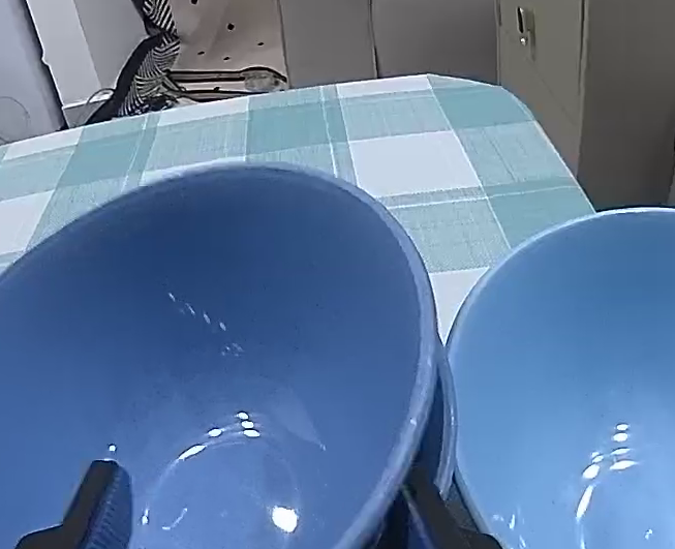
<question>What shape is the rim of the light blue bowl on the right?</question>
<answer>Round</answer>
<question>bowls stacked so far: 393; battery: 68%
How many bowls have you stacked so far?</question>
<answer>I have stacked 393 bowls so far.</answer>
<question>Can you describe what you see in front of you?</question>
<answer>I see shiny blue bowls, a darker one on the left and a lighter one on the right, at a table with a teal and white checked cloth, with my black gripper fingers at the bottom.</answer>
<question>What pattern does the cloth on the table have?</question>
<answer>Checked</answer>
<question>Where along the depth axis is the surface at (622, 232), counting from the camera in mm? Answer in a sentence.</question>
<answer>In camera coordinates, the surface at (622, 232) has a depth of 209 millimetres.</answer>
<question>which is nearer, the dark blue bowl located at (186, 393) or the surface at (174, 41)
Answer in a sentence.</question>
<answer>Of the two, the dark blue bowl located at (186, 393) and the surface at (174, 41), the one nearest the camera is the dark blue bowl located at (186, 393).</answer>
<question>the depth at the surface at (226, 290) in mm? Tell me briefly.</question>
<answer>The surface at (226, 290) sits 212 millimetres from the camera.</answer>
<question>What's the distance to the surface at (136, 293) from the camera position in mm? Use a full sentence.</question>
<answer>The distance from the camera to the surface at (136, 293) comes out to 215 millimetres.</answer>
